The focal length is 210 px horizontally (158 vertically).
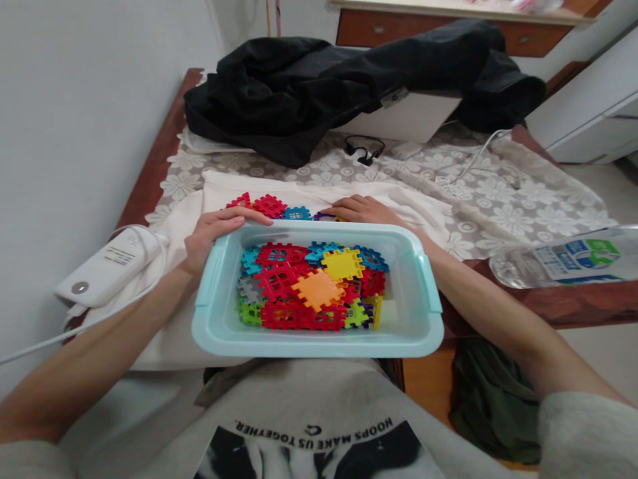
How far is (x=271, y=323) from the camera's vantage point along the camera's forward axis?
0.261m

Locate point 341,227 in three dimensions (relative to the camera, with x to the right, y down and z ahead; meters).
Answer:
(0.027, -0.020, 0.258)

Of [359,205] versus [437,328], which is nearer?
[437,328]

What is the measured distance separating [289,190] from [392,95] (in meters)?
0.300

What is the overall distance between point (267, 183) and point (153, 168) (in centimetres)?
25.3

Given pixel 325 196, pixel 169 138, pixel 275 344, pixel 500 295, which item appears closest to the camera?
pixel 275 344

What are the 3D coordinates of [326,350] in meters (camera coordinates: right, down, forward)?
(0.006, 0.135, 0.198)

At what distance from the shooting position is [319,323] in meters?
0.268

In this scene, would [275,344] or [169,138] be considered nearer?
[275,344]

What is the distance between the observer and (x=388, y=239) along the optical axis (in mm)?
297

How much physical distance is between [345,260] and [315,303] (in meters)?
0.079

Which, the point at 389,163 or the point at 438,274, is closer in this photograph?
the point at 438,274

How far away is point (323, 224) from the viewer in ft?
0.842

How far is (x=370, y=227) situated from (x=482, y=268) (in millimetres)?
287

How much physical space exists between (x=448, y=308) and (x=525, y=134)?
76.1 centimetres

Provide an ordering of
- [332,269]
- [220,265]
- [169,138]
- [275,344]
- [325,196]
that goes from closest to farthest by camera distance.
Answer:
[275,344] → [220,265] → [332,269] → [325,196] → [169,138]

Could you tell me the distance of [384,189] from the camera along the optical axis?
0.436 meters

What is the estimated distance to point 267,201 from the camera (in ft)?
1.252

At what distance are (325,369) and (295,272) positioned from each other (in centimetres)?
31.7

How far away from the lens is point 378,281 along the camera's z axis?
31.2cm

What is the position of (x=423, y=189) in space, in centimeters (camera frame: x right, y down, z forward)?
(22.4, -14.5, 46.1)

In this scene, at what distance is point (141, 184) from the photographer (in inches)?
15.90

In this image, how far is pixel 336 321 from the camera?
258 mm
